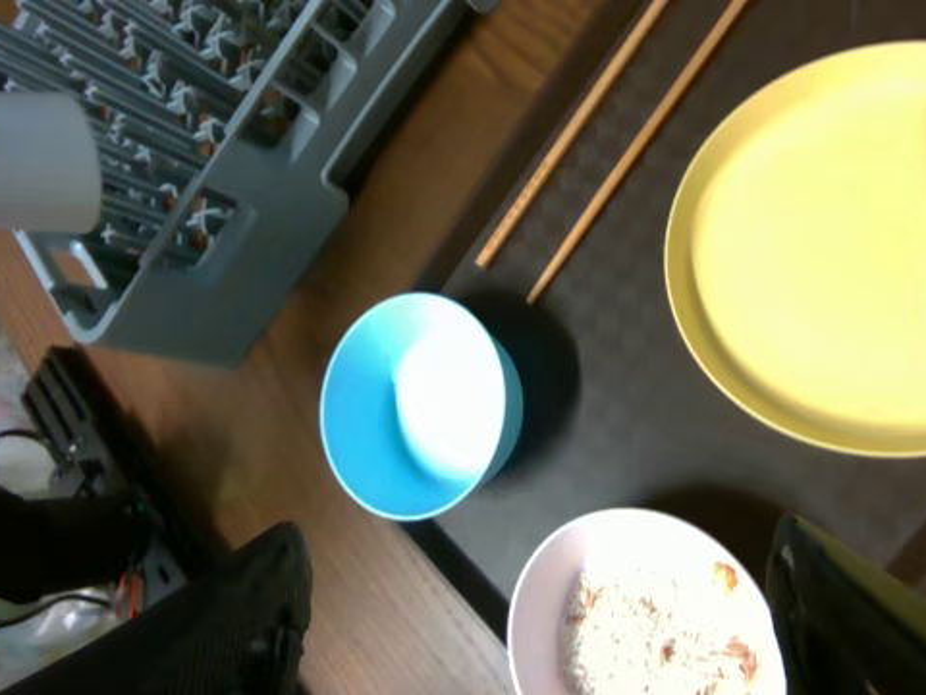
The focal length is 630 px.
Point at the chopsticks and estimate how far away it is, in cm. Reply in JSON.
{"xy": [575, 128], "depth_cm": 36.5}
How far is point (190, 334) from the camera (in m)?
0.418
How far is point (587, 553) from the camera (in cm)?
30.8
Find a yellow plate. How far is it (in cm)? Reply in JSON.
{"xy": [919, 230], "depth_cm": 28.1}
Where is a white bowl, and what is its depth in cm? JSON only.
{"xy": [658, 618], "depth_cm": 29.7}
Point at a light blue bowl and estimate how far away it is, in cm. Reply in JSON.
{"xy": [421, 404], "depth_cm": 38.0}
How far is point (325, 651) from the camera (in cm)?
38.9
